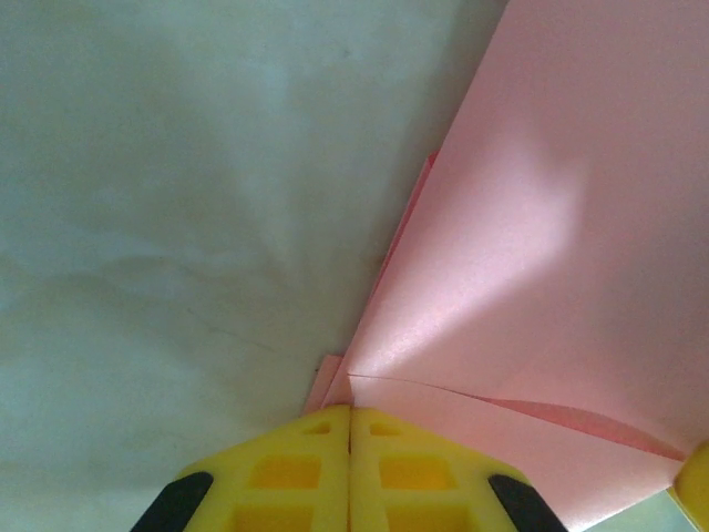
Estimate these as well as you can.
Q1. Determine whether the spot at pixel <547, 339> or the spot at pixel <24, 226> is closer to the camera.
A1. The spot at pixel <24, 226>.

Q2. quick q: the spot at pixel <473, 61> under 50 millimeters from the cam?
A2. No.

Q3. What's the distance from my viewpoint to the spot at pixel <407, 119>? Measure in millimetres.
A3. 78 millimeters.

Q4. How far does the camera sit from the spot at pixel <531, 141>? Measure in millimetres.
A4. 81 millimeters.

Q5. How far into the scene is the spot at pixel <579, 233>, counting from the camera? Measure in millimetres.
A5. 90 millimeters.

